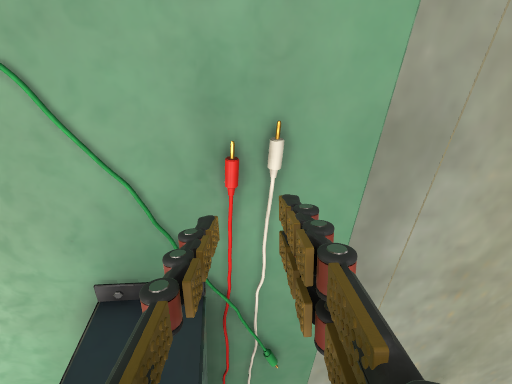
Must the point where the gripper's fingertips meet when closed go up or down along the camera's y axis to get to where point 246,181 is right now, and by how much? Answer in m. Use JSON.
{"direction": "up", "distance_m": 0.040}

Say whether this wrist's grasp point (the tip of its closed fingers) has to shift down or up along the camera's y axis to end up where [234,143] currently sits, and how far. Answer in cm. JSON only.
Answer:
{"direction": "up", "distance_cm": 7.2}

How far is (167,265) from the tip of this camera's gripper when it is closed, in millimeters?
57

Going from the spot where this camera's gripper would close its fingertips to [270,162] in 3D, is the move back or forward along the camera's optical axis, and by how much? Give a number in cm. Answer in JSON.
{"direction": "forward", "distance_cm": 7.2}

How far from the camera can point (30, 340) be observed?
1.043 feet

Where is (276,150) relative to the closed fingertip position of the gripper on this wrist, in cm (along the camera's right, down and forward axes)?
(2.2, -6.6, 6.5)

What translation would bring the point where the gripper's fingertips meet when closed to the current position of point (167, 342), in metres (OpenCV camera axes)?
(-0.027, 0.024, -0.072)

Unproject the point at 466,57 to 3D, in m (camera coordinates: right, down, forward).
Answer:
(0.861, -0.550, 1.082)

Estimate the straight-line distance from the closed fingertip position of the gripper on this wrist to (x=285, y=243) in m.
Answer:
0.02

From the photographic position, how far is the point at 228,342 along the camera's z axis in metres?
0.37

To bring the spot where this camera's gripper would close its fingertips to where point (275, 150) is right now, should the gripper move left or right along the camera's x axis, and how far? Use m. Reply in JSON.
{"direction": "right", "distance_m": 0.022}

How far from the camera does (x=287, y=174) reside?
0.847 feet

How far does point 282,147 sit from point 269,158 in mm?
15

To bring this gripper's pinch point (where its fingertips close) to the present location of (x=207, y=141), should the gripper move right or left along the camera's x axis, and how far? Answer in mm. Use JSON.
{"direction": "left", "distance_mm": 38}

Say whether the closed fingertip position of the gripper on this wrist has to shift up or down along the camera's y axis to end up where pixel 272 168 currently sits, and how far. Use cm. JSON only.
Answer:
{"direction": "up", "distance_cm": 5.1}

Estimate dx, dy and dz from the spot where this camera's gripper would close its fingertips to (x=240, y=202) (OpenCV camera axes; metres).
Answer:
(-0.011, -0.019, 0.100)

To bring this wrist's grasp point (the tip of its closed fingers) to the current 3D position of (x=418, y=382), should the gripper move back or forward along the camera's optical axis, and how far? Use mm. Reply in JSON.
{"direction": "back", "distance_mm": 116}

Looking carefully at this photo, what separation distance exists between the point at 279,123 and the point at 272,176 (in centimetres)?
4.9

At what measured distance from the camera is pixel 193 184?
0.821 ft
